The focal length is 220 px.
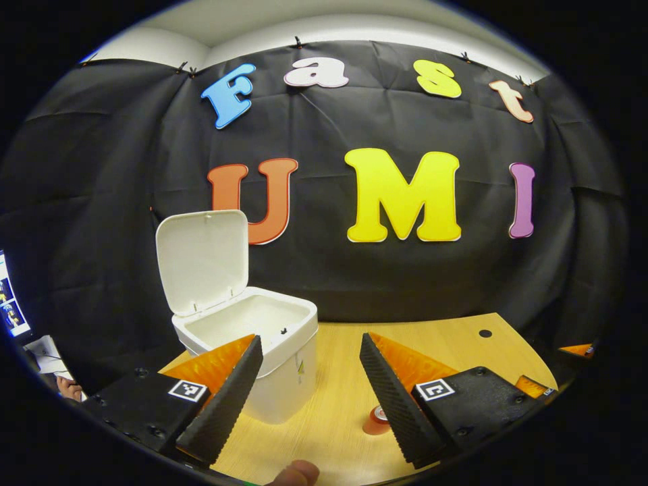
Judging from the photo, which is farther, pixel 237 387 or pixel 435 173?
pixel 435 173

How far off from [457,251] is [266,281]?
1.948ft

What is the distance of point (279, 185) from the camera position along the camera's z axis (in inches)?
23.72

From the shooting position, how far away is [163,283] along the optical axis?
0.244m

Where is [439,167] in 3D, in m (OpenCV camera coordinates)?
(0.331, -0.249, 0.522)

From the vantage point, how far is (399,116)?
529mm

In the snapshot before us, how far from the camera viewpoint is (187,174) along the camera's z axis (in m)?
0.624

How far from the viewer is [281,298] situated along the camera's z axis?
37.8cm

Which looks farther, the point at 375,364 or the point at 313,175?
the point at 313,175

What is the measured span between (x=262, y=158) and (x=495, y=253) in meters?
0.817

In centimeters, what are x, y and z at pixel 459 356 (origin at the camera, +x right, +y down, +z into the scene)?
(38.4, 35.4, 43.7)

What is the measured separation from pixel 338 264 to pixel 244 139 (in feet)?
1.797

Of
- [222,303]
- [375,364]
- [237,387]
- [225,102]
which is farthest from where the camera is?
[225,102]

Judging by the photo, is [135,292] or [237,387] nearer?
[237,387]

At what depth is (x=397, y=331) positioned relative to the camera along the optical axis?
0.612 m

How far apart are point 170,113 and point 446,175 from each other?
3.596 feet

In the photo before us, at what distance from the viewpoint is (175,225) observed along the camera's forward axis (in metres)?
0.252

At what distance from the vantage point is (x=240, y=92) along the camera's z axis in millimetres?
567

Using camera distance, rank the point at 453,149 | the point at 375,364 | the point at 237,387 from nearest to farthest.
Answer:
the point at 237,387 → the point at 375,364 → the point at 453,149

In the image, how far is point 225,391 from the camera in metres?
0.064

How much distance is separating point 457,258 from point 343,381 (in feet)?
1.633

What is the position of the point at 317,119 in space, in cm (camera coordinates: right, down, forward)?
(-1.6, -43.4, 56.5)

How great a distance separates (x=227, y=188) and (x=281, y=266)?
33.2 cm
